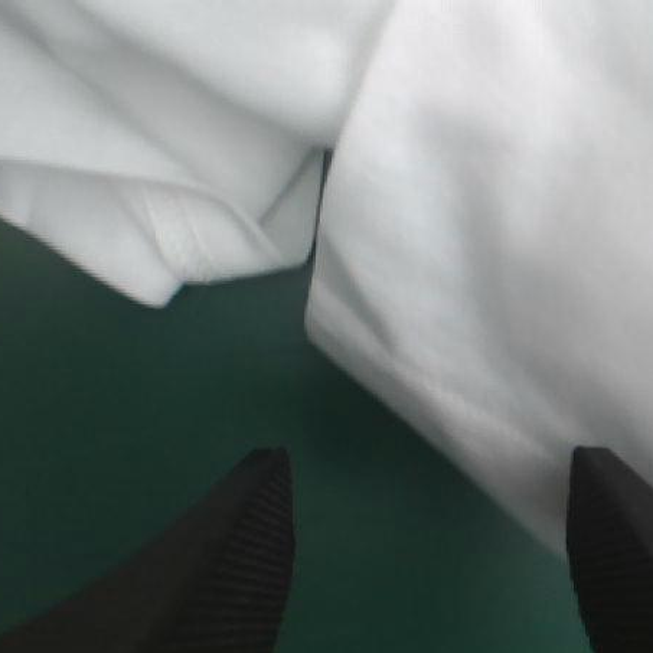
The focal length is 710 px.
<question>You're looking through the wrist camera. How would you move to aim straight at the white cloth at (601, 208)? Use centimeters. Return JSON. Count left and down as positive.</question>
<answer>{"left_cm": -2.9, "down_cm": -4.8}</answer>
<question>In the direction the gripper is pointing, how far off is the white cloth at (601, 208)? Use centimeters. Return JSON.</question>
<answer>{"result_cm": 1.3}</answer>
